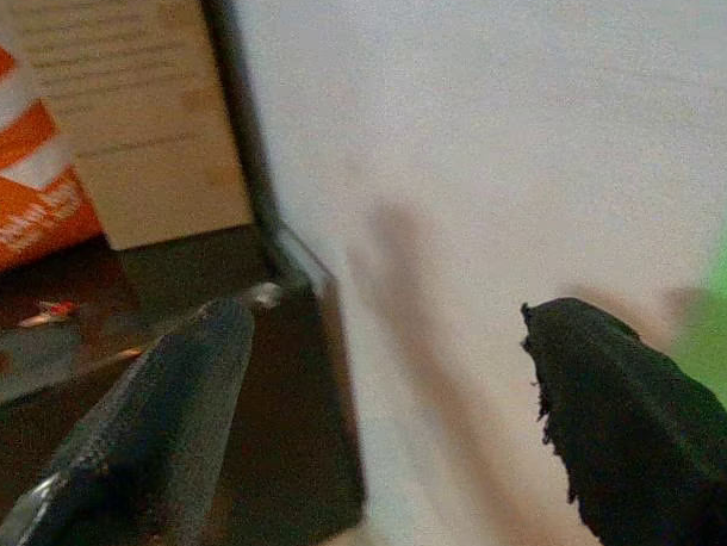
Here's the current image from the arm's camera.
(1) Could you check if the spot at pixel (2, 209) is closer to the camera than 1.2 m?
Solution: yes
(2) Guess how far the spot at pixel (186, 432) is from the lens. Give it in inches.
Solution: It's about 2.6 in away.
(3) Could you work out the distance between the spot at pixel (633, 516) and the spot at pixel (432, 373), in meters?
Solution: I'd say 0.314 m.
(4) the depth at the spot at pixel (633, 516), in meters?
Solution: Depth: 0.070 m.
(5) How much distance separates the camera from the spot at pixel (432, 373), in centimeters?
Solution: Close to 38.0 cm.
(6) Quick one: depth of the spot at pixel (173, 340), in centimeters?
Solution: The spot at pixel (173, 340) sits about 7.5 cm away.
